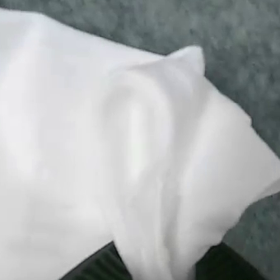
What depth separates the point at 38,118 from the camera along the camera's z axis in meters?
0.129

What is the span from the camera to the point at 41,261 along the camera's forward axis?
131mm

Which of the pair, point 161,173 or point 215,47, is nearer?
point 161,173

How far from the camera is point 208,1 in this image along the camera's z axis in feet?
0.495

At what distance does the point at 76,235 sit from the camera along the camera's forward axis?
13.2 centimetres

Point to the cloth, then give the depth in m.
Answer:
[80, 147], 0.130 m

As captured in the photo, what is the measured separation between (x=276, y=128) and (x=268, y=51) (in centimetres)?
3.4

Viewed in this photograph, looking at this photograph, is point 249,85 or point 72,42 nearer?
point 72,42

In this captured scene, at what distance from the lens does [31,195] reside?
130mm

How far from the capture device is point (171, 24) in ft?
0.487

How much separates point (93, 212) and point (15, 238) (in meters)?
0.026

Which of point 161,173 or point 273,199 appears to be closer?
point 161,173

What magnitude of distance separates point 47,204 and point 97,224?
1.8 cm

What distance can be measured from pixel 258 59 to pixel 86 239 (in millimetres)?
102

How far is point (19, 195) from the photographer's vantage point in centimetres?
13.0

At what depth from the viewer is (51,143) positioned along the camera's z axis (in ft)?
0.427

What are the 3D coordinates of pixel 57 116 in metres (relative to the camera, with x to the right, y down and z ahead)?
(-0.027, -0.008, 0.130)

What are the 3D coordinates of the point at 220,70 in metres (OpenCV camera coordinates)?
(0.034, -0.029, 0.154)
